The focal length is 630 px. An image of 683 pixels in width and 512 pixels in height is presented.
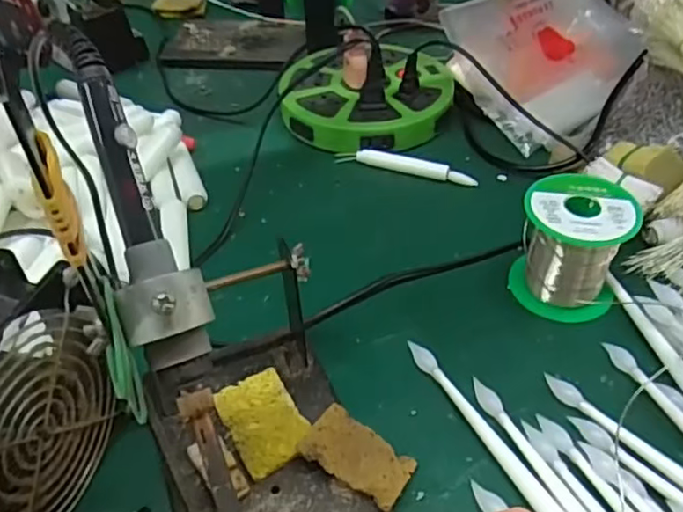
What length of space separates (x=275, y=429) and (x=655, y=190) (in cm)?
30.5

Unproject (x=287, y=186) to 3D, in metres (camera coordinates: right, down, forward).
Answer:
(-0.044, -0.057, 0.517)

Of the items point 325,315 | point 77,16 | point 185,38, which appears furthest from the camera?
point 185,38

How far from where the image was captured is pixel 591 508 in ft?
1.02

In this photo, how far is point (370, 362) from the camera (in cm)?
38.8

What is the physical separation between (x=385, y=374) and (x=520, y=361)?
0.08 meters

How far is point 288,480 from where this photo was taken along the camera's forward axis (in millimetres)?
322

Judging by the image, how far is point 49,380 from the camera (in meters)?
0.29

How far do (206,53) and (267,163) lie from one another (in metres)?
0.20

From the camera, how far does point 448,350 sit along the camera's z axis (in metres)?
0.39

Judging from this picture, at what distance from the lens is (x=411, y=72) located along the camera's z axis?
21.13 inches

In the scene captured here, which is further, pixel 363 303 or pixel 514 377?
pixel 363 303

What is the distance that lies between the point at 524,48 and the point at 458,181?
0.16m

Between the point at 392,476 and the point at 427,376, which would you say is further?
the point at 427,376

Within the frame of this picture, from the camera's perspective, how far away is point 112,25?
0.63 m

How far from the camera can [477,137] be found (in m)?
0.55

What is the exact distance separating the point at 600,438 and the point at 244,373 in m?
0.20

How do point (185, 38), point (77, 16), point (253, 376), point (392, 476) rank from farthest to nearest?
point (185, 38), point (77, 16), point (253, 376), point (392, 476)

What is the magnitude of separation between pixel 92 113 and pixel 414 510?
0.24 metres

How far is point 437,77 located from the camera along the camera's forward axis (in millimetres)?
575

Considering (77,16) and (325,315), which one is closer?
(325,315)

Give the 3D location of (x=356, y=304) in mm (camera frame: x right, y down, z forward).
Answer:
(10, 33, 420)

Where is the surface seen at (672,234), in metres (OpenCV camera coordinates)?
(0.230, -0.015, 0.438)
